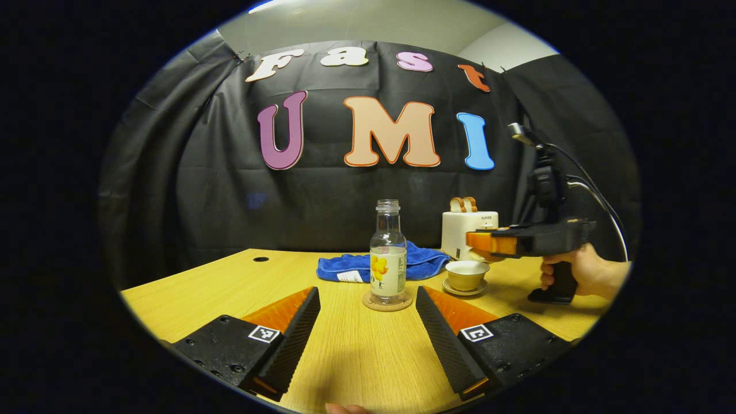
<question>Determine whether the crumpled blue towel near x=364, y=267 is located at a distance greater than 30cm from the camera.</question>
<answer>Yes.</answer>
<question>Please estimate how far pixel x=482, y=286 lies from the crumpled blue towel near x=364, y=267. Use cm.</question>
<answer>~27.3cm</answer>
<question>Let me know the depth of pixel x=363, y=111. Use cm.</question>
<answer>About 56.6cm.</answer>
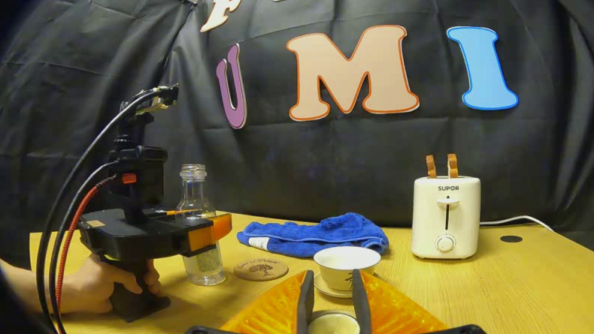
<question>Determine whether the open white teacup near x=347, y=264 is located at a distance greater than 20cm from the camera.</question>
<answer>Yes.</answer>
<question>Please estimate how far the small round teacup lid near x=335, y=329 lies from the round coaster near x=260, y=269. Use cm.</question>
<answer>~31.5cm</answer>
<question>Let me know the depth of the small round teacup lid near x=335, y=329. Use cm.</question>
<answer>About 9.4cm.</answer>
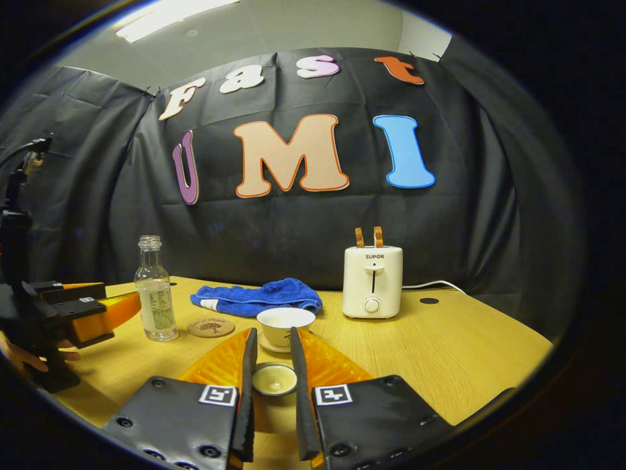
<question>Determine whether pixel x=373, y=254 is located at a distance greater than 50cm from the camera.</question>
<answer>No.</answer>
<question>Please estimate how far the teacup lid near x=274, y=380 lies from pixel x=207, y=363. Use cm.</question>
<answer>~4.1cm</answer>
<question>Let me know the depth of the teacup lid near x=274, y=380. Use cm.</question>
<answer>About 9.0cm.</answer>
